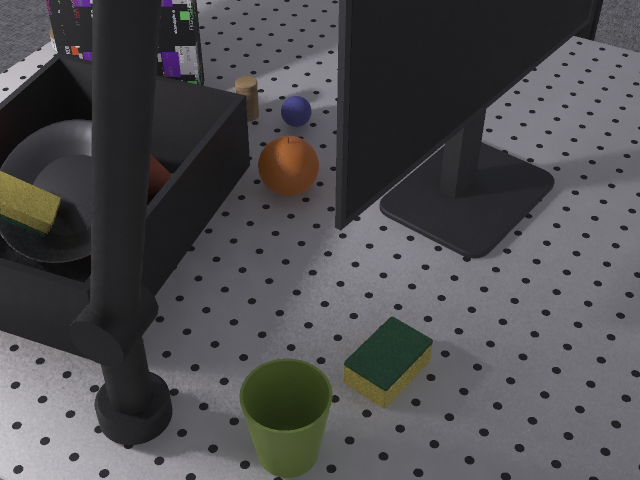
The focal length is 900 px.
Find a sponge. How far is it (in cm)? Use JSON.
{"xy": [387, 361], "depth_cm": 98.4}
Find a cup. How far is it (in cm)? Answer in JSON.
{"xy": [286, 408], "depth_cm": 94.6}
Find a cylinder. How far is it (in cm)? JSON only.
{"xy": [251, 93], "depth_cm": 135.0}
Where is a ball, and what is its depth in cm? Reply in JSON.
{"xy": [296, 111], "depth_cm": 134.0}
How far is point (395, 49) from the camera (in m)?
0.91
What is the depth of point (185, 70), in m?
1.39
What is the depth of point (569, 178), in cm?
128.2
